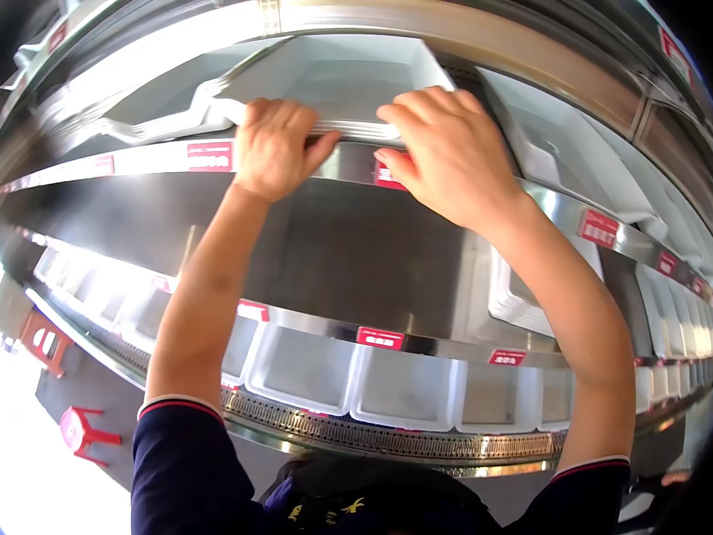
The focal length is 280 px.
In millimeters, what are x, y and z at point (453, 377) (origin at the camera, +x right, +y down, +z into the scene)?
(280, 306, 697)

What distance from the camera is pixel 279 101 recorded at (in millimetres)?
237

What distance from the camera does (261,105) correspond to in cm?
22.9

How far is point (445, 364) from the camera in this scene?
2.483ft

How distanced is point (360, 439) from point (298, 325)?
1.437ft

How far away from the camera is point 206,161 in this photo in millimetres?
304

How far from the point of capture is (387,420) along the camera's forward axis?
2.115ft

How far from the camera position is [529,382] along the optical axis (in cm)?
67.0

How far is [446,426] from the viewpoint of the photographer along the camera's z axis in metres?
0.621

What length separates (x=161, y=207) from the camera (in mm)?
2174

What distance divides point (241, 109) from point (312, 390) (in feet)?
2.455

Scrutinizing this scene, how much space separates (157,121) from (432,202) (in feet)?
1.286

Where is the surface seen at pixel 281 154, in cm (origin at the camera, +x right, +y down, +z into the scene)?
(-7.1, -11.2, 24.6)

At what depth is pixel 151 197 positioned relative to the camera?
6.592 ft

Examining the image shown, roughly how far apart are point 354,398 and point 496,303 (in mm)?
422

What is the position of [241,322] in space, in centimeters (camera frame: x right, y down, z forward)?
(-33.8, 16.4, 75.2)
